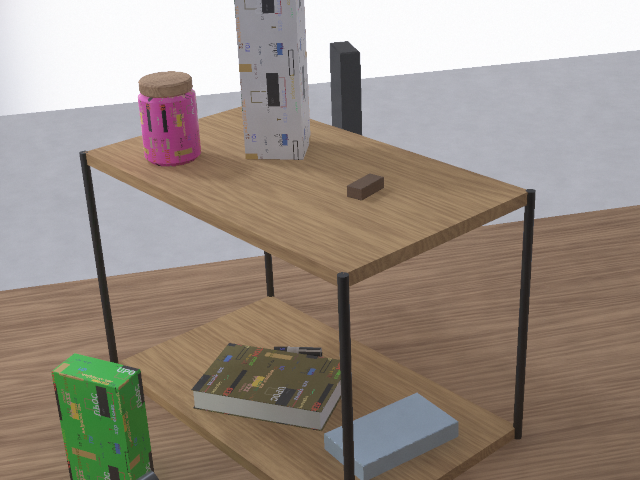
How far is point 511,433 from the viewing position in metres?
1.221

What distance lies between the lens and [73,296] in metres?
1.606

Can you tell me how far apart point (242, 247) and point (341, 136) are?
8.048 ft

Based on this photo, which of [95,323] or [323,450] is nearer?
[323,450]

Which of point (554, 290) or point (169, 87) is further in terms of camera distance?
point (554, 290)

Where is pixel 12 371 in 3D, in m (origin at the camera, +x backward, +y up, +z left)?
(-1.411, -0.183, 0.428)

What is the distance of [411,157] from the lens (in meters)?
1.199

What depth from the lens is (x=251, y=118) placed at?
1.191m

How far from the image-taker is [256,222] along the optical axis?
3.432ft

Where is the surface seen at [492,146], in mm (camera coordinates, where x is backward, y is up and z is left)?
(-4558, 420, -776)

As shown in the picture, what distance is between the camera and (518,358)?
3.874 ft

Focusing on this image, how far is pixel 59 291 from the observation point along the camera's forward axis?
1624mm

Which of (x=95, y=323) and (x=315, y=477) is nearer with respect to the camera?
(x=315, y=477)

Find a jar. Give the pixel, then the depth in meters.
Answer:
(169, 118), 1.171 meters

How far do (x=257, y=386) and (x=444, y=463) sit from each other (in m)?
0.258

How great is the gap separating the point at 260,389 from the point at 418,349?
26.5 cm

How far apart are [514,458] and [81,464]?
500mm

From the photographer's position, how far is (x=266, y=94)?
1.176 m

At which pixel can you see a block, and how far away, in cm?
[365,186], 108.7 cm
